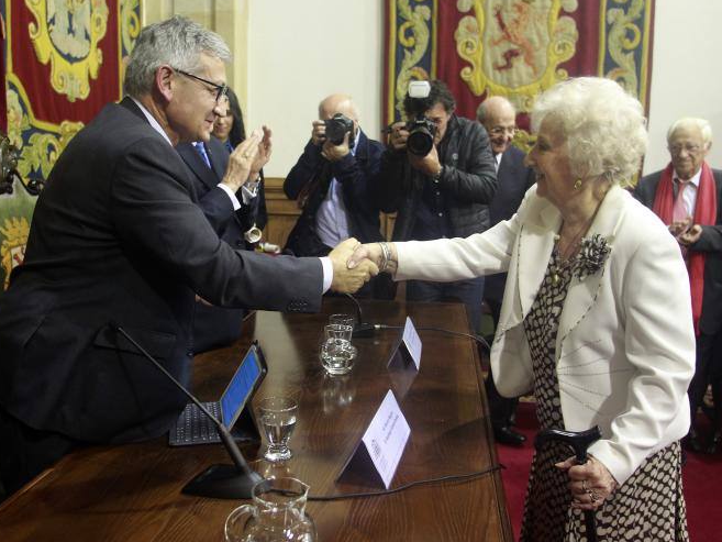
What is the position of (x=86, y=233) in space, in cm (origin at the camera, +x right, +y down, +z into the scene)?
(-53, -7, 138)

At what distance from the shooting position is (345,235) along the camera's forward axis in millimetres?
3138

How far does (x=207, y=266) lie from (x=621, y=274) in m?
0.82

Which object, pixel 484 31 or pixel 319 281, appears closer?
pixel 319 281

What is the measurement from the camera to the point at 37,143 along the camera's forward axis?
3.03 meters

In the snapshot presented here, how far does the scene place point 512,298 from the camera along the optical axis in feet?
5.44

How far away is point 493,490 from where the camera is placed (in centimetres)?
120

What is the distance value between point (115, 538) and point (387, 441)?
1.59 ft

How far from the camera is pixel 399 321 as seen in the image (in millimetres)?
2369

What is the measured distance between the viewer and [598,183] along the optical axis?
159cm

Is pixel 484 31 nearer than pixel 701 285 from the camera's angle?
No

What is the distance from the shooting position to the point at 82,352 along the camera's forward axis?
4.41 feet

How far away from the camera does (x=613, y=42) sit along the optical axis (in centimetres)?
460

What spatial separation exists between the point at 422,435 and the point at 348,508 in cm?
35

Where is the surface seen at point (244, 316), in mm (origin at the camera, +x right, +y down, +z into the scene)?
(-411, 159, 2509)

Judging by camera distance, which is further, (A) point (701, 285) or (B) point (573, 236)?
(A) point (701, 285)

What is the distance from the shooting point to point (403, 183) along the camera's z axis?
3.01m

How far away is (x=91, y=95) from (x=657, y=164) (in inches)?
138

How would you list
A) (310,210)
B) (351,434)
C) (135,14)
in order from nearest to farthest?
(351,434)
(310,210)
(135,14)

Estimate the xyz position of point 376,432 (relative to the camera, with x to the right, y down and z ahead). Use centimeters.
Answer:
(3, 28, 125)

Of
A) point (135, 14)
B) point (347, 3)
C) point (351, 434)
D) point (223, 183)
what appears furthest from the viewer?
point (347, 3)

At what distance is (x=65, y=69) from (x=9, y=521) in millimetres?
2628

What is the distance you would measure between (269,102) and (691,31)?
9.09 feet
